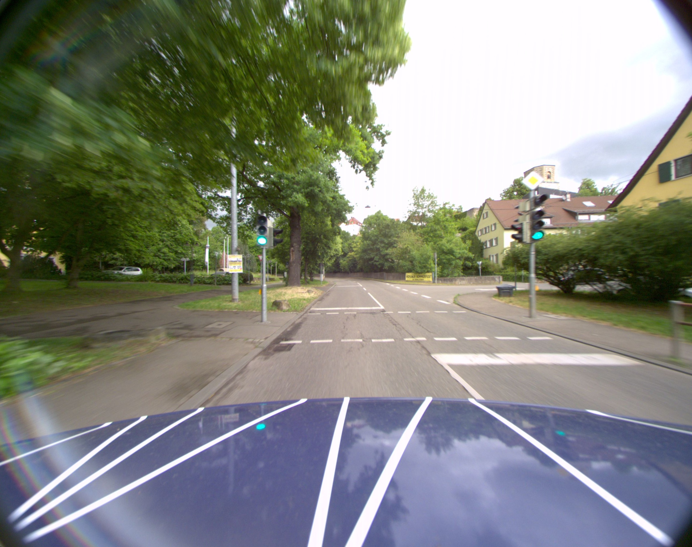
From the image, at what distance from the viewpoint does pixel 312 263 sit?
29.7 m

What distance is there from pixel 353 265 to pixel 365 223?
17.1 m

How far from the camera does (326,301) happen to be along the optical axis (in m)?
14.3

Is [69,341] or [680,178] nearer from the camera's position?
[69,341]

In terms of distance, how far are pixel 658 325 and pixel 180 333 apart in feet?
42.2

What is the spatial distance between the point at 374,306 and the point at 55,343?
1095cm

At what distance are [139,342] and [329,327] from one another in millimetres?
4553

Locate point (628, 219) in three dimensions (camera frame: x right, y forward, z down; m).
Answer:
(10.46, 9.03, -2.09)

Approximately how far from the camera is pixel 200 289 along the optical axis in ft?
59.5

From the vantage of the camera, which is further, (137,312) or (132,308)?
(132,308)

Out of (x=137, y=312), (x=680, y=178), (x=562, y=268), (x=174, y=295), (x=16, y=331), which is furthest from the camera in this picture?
(x=680, y=178)

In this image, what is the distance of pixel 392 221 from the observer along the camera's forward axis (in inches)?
1620

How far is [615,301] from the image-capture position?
33.9 feet

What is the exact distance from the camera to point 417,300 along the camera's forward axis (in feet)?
50.3

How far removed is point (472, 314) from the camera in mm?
9656

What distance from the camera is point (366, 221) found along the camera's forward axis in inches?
1729

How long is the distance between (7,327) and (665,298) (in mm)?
21324

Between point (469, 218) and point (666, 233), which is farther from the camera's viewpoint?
point (469, 218)

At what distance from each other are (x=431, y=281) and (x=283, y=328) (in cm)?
2552

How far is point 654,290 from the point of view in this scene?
26.8 feet

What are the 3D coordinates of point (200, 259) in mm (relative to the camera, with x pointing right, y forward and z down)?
(-32785, 54433, -3830)

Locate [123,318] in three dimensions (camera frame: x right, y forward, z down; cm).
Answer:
(-771, 838, 146)

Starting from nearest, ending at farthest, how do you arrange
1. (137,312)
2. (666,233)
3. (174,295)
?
(666,233)
(137,312)
(174,295)
